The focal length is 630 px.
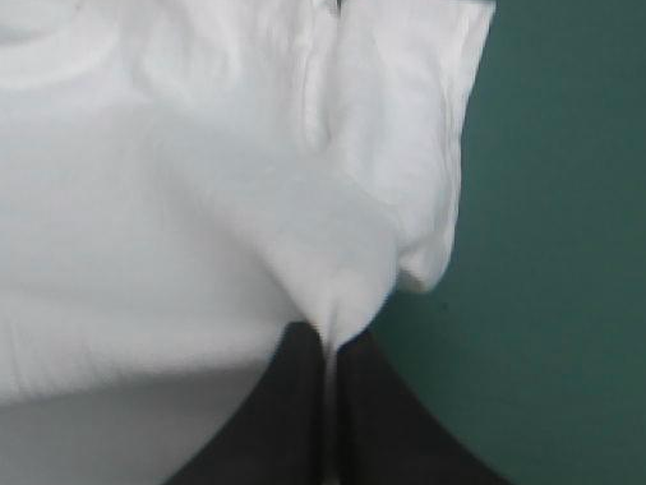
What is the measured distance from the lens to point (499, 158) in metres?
0.302

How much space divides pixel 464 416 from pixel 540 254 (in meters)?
0.083

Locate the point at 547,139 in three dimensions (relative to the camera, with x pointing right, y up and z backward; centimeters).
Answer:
(10.7, 4.9, -30.1)

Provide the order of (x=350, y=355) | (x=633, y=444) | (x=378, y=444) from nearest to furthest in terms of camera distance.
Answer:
1. (x=378, y=444)
2. (x=350, y=355)
3. (x=633, y=444)

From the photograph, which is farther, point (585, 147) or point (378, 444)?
point (585, 147)

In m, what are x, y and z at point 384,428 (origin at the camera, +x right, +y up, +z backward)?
(0.008, -0.024, -0.083)

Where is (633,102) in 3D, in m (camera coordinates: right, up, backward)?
(0.147, 0.066, -0.299)

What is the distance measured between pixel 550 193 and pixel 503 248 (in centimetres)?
3.4

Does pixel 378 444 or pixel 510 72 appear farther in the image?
pixel 510 72

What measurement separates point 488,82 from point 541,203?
0.064m

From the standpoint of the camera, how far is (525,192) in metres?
0.301

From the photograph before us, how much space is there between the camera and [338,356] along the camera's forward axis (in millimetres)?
105

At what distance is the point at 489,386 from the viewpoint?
299 mm

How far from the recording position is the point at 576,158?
300 millimetres

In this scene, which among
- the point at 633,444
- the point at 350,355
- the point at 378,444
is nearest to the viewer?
the point at 378,444

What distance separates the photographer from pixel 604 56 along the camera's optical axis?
30.0 centimetres

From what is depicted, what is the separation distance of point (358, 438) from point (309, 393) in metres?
0.013

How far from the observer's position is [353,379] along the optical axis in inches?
3.80

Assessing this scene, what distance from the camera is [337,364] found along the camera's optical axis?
0.104 m

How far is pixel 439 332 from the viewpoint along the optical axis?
0.987 ft

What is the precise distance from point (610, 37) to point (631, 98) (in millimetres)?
31

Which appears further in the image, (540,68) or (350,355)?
(540,68)

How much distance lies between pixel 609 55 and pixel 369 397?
271 mm
